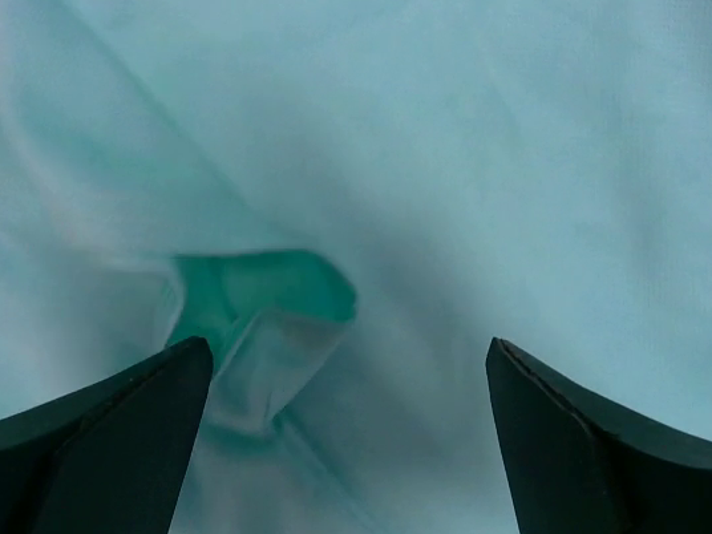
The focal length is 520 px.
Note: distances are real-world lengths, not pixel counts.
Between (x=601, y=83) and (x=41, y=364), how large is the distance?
0.697 ft

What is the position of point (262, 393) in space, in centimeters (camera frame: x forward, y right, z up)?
(17.7, -3.2, -4.4)

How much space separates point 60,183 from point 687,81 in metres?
0.205

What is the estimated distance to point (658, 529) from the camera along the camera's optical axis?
61mm

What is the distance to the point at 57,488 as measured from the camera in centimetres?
7.7

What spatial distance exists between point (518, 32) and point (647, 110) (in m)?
0.048

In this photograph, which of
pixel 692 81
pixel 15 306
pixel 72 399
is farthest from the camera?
pixel 15 306

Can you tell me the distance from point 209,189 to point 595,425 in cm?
13.6

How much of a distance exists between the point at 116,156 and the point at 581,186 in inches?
5.98

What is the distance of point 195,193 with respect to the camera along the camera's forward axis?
17.4 centimetres

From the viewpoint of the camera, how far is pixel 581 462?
8.4 cm

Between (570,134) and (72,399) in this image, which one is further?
(570,134)

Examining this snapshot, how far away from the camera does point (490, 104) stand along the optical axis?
0.542ft

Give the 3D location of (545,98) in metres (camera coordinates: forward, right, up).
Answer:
(0.164, 0.060, 0.053)

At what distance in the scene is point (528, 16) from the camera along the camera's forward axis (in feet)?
0.527

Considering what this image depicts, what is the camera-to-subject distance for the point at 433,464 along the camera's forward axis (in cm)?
18.5

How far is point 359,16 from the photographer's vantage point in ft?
0.536

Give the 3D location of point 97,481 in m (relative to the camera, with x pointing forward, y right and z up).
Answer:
(0.088, -0.045, -0.037)

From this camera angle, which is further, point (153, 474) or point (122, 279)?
point (122, 279)

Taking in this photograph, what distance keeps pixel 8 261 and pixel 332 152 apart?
118mm

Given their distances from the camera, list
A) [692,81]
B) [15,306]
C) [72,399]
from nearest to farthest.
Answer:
[72,399]
[692,81]
[15,306]

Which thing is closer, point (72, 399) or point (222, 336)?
point (72, 399)

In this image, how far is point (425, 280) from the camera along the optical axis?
0.175 m
